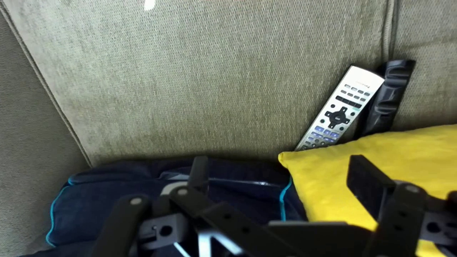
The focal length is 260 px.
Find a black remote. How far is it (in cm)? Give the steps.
Position in the image: (387, 96)
Edges: (375, 132), (401, 59)
Size in the image = sqrt((401 - 375)^2 + (132 - 59)^2) = 77 px
Physical size ≈ 10.6 cm
Depth = focal length * physical size / size in the image = 260 * 10.6 / 77 = 35.8 cm
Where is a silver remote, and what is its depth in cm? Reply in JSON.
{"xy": [339, 110], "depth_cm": 37.4}
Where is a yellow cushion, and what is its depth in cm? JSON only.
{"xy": [403, 154], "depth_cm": 34.1}
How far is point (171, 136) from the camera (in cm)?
45.9
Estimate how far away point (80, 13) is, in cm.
38.1
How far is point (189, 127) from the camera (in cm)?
44.4
